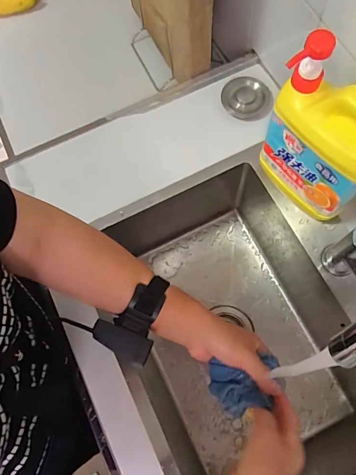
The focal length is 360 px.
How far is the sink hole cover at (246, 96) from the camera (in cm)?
62.3
